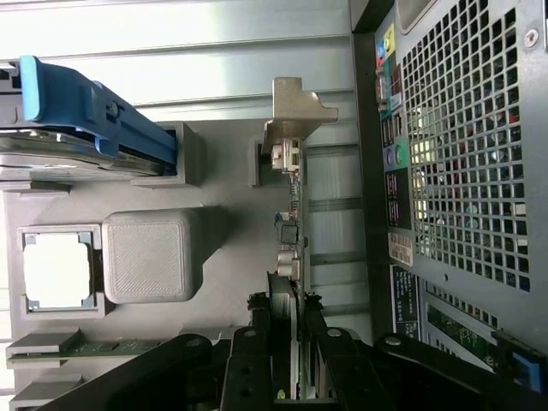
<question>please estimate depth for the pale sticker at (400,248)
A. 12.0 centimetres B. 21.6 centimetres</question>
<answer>B</answer>
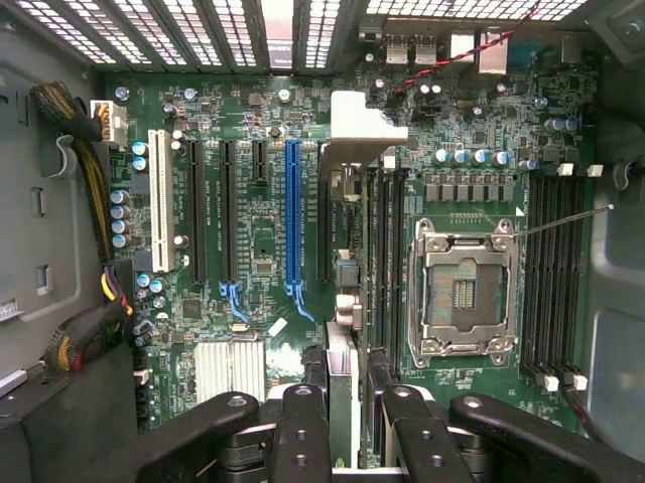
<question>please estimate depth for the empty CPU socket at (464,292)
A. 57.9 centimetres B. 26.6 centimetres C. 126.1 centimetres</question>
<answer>B</answer>
